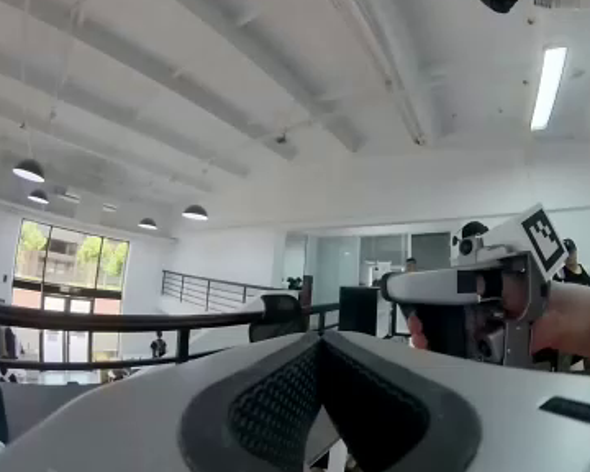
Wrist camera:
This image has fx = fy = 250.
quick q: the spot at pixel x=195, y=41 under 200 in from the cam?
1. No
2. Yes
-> 2.
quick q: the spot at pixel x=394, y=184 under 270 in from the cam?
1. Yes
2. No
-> 1.
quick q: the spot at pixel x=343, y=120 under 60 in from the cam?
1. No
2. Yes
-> 1.
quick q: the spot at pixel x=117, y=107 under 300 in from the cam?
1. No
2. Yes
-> 2.
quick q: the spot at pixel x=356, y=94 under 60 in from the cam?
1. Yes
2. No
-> 2.
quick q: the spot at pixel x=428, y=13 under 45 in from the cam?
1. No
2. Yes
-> 1.
